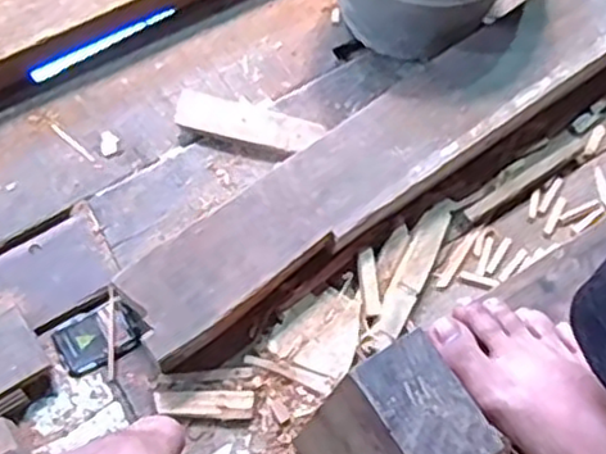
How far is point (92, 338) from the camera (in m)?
1.002
